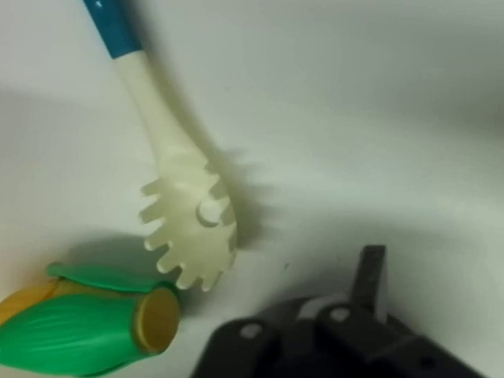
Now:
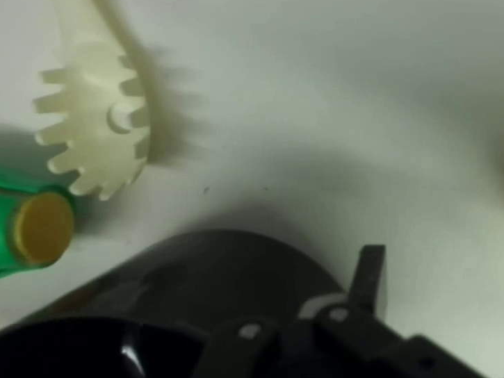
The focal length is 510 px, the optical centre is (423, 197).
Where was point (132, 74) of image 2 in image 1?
[216, 178]
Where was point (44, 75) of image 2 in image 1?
[144, 189]
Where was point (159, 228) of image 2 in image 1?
[250, 304]
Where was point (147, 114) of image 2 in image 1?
[232, 211]
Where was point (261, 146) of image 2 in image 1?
[331, 221]
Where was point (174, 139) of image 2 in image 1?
[254, 225]
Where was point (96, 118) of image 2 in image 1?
[188, 217]
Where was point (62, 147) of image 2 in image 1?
[165, 248]
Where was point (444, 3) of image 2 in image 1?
[478, 75]
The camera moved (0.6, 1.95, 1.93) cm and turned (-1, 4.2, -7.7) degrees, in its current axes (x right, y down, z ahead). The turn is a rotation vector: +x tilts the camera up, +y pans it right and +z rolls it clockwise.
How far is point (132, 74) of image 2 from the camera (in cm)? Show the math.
Match in image 1: (216, 178)
Lens distortion: small
With the camera's turn undone = (216, 178) rotated by (1, -4.2, 7.7) degrees = (176, 137)
Shift in y = 137 − 74 = 63 px
Pixels from centre = 137 − 197 = -60 px
Depth = (focal length × move down − pixels from centre × move ahead) ÷ shift = (510 × 1.95 − (-60) × 1.93) ÷ 63 = (994.5 − (-115.8)) ÷ 63 = 1110.3 ÷ 63 = 17.6 cm
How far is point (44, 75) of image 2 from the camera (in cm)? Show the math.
Match in image 1: (144, 189)
Lens distortion: small
With the camera's turn undone = (144, 189) rotated by (1, -4.2, 7.7) degrees = (98, 138)
Shift in y = 138 − 75 = 63 px
Pixels from centre = 138 − 197 = -59 px
Depth = (focal length × move down − pixels from centre × move ahead) ÷ shift = (510 × 1.95 − (-59) × 1.93) ÷ 63 = (994.5 − (-113.87)) ÷ 63 = 1108.37 ÷ 63 = 17.6 cm
